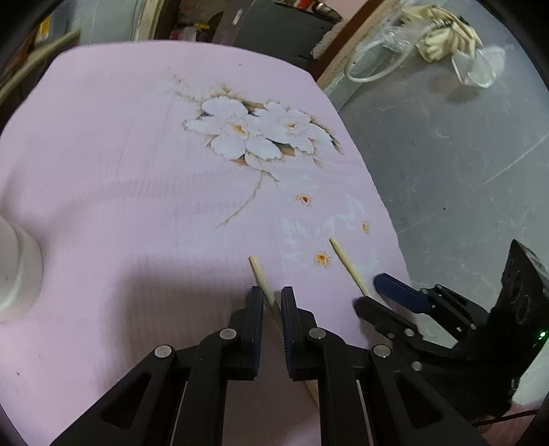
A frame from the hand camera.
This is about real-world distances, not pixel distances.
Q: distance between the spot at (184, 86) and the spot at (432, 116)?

About 0.695 metres

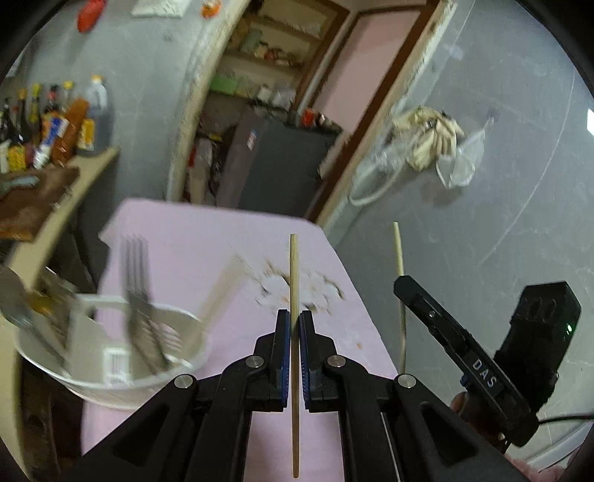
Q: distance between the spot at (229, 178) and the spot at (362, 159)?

About 0.912 metres

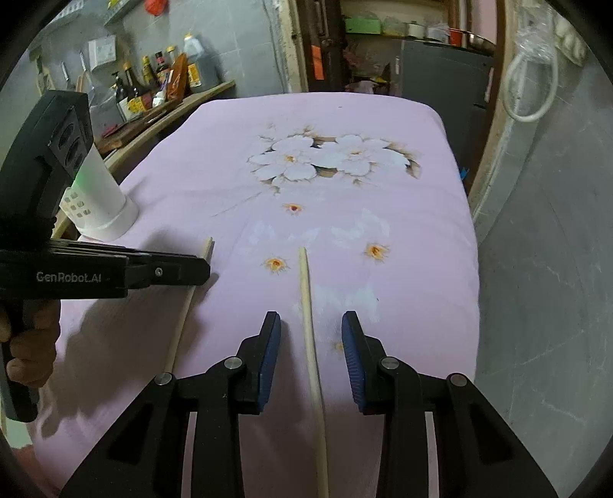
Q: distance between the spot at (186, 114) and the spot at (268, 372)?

About 0.756 metres

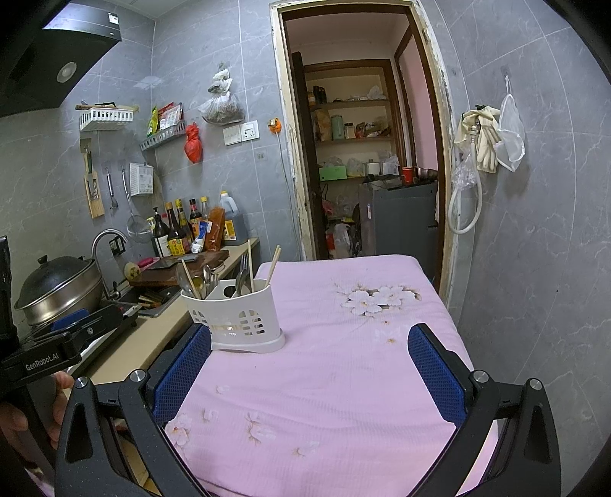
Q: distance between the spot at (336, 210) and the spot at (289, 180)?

About 1.238 metres

